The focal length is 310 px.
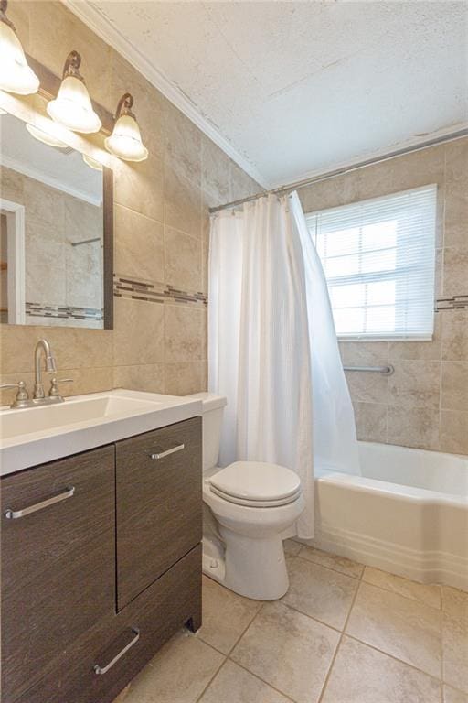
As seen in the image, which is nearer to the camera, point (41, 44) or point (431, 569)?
point (41, 44)

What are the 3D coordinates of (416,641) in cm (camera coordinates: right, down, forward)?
(65, 103, 111)

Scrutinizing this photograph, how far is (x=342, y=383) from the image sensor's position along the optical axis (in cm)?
179

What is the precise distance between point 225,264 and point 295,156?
3.54 feet

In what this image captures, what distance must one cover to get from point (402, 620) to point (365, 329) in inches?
65.6

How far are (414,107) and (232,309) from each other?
1553mm

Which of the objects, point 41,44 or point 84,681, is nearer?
point 84,681

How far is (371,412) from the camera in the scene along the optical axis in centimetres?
227

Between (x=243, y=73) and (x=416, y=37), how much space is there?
0.78 m

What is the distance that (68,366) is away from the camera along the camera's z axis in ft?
3.95

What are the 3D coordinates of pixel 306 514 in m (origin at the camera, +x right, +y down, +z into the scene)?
(0.37, 0.83, 1.60)

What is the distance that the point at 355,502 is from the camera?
1536mm

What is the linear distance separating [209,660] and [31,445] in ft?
3.27

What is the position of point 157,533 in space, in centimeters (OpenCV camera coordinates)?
(-23, 54, 93)

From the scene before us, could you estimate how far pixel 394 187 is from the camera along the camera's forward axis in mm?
2186

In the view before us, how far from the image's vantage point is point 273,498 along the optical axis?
4.02 ft

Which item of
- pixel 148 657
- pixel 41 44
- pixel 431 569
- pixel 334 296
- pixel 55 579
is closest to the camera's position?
pixel 55 579

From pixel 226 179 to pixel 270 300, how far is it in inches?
41.5

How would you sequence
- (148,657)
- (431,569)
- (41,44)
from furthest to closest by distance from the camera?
1. (431,569)
2. (41,44)
3. (148,657)

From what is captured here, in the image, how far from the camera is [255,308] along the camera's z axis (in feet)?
5.72

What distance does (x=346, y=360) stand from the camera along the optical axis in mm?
2361

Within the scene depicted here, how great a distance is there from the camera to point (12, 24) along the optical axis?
956 millimetres

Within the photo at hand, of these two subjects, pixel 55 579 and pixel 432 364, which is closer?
pixel 55 579
